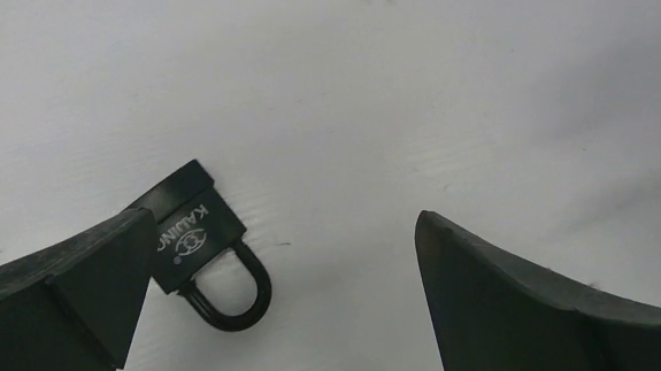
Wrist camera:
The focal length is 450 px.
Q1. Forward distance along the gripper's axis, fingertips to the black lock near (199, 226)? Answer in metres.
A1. 0.038 m

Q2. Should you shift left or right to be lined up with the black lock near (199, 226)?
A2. left

